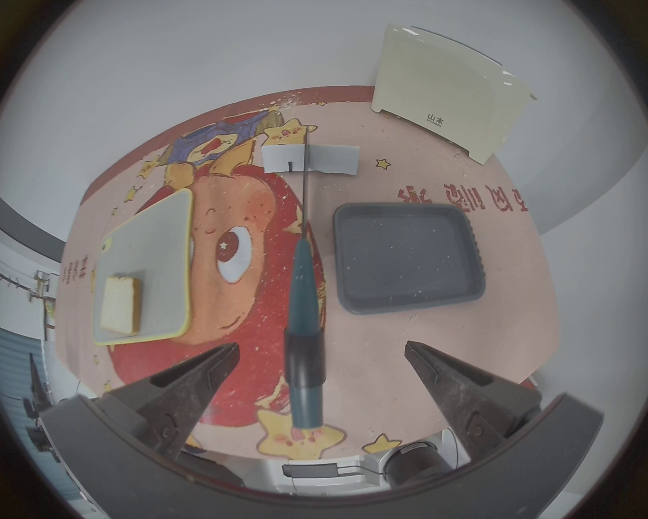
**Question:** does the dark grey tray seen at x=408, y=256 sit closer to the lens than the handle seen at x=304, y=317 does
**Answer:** Nope

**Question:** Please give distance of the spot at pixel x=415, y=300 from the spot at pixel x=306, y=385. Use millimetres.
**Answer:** It comes to 116 mm.

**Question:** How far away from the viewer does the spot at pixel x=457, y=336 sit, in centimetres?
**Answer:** About 14.1 cm from the camera.

